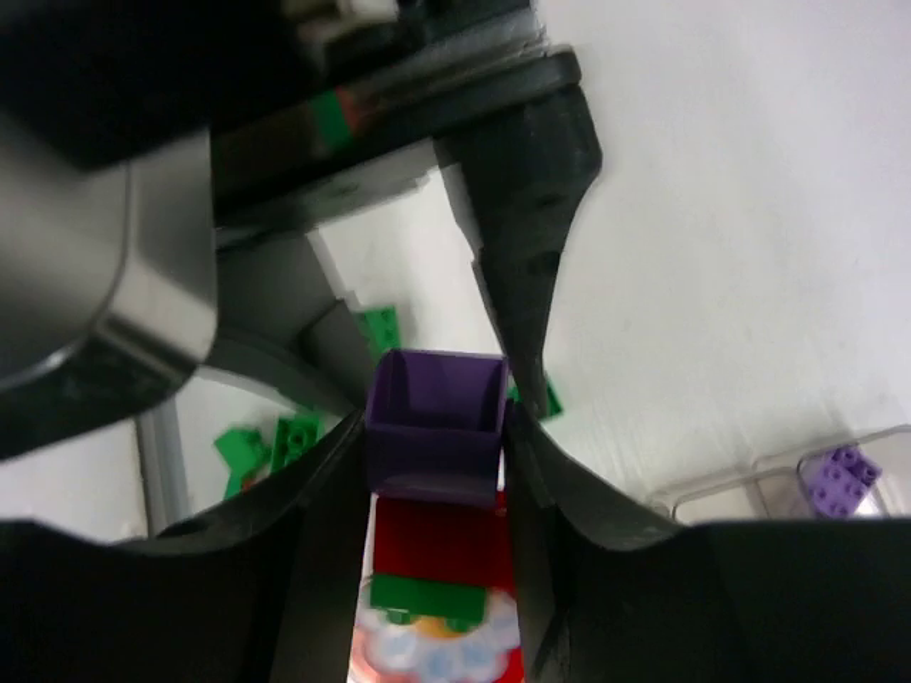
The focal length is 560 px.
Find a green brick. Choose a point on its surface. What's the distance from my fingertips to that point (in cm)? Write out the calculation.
Where the fingertips would meet: pixel (438, 418), depth ≈ 14.9 cm
Green brick: pixel (416, 596), depth ≈ 14.7 cm
Ahead = object depth - fingertip depth = 14.7 - 14.9 = -0.2 cm
Right of the fingertips ≈ -0.6 cm
Down from the fingertips ≈ 4.7 cm
Total distance = sqrt(ahead^2 + right^2 + down^2) = sqrt((-0.2)^2 + (-0.6)^2 + 4.7^2) = 4.7 cm
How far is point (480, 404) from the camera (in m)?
0.147
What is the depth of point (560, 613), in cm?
6.2
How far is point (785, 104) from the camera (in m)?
0.442
